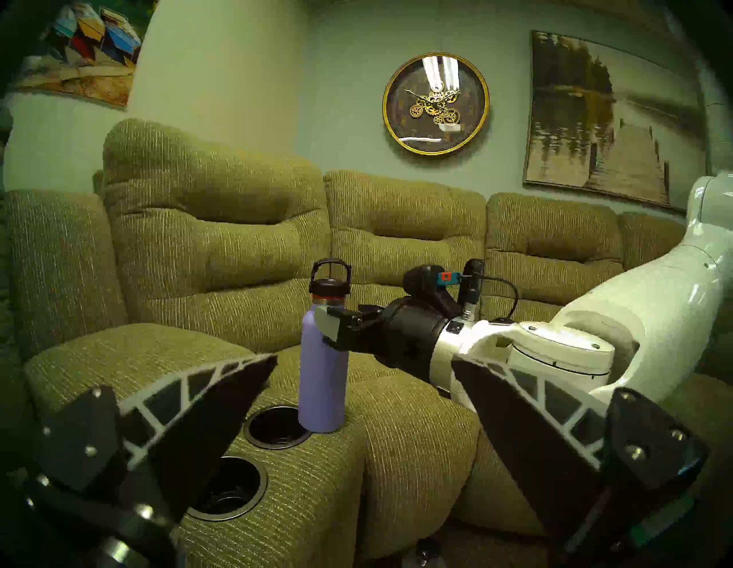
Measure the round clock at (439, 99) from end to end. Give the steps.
Physical size ≈ 58.6 cm
Edge pixels: (397, 141), (473, 66)
Size in the image = √((473 - 397)² + (141 - 66)²) = 107 px
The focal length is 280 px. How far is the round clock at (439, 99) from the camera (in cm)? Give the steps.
Depth = focal length · physical size / size in the image = 280 · 58.6 / 107 = 153.3 cm
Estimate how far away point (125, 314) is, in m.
0.609
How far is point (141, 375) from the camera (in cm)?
33.9
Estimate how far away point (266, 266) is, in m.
0.850
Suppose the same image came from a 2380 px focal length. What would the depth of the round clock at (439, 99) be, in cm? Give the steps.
Depth = focal length · physical size / size in the image = 2380 · 58.6 / 107 = 1303.4 cm
